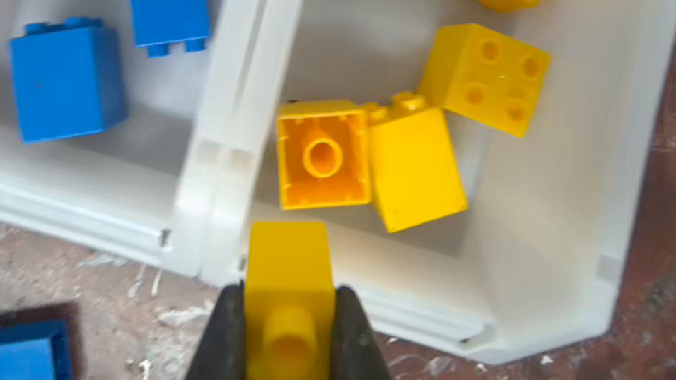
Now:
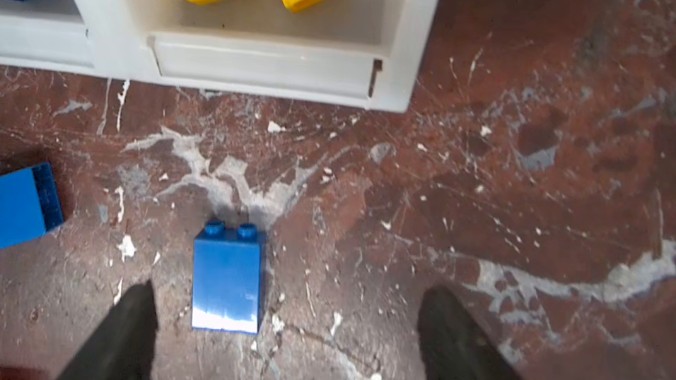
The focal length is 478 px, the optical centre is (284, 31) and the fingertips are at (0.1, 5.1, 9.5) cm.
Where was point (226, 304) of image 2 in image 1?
out of view
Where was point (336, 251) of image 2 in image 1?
out of view
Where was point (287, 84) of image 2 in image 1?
[376, 316]
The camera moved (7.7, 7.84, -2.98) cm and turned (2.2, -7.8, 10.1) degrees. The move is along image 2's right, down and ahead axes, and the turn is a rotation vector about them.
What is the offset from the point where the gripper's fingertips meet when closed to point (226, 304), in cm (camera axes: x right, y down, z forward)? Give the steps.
Match in image 1: out of view, so can't triangulate
Depth by eye: about 21.8 cm
Right of the camera: about -2.6 cm
Down from the camera: about 11.6 cm
Offset = (right, down, depth) - fingertips = (-2.6, 11.6, 21.8) - (0.1, 5.1, 9.5) = (-2.7, 6.5, 12.3) cm
Would the fingertips close on that exact spot? no
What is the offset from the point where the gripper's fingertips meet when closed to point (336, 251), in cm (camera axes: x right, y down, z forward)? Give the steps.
Match in image 1: out of view, so can't triangulate
Depth by eye: about 22.8 cm
Right of the camera: about 2.5 cm
Down from the camera: about 9.8 cm
Offset = (right, down, depth) - fingertips = (2.5, 9.8, 22.8) - (0.1, 5.1, 9.5) = (2.4, 4.7, 13.3) cm
Would the fingertips close on that exact spot? no
